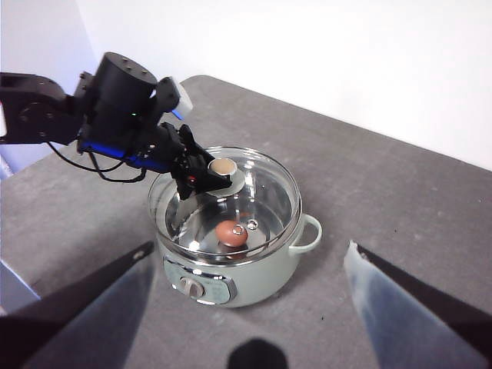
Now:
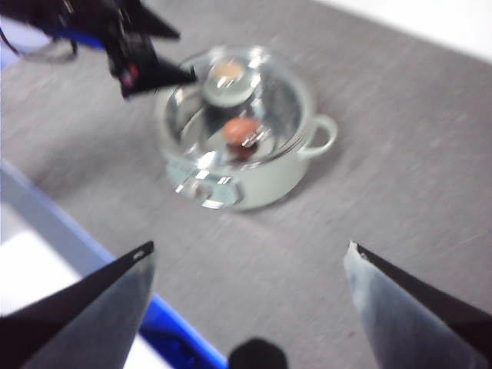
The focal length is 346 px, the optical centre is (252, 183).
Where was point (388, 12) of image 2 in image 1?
[365, 120]
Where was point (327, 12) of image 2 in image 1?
[312, 120]
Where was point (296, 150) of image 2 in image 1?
[285, 248]
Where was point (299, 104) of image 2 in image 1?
[289, 202]
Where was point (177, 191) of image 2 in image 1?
[174, 286]
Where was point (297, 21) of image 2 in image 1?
[285, 128]
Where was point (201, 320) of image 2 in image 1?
out of view
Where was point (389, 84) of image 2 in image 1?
[371, 182]
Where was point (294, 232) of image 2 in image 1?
[288, 330]
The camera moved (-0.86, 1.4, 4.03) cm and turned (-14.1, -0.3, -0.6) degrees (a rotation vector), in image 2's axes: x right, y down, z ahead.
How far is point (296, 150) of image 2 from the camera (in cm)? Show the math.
Match in image 1: (285, 248)
Lens distortion: small
Without the rotation = (285, 248) rotated by (14.1, 0.3, 0.6) degrees = (286, 162)
Parallax in y = 162 - 150 = 12 px
Pixels from centre = 162 - 183 = -21 px
Depth = (focal length * move down - pixels from centre * move ahead) / parallax = (346 * 1.4 - (-21) * 4.03) / 12 = (484.4 - (-84.63)) / 12 = 569.03 / 12 = 47.4 cm
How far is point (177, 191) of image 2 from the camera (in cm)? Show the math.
Match in image 1: (174, 286)
Lens distortion: small
Without the rotation = (174, 286) rotated by (14.1, 0.3, 0.6) degrees = (178, 197)
Parallax in y = 197 - 191 = 6 px, too small to triangulate
Estimated depth ~ 58.1 cm
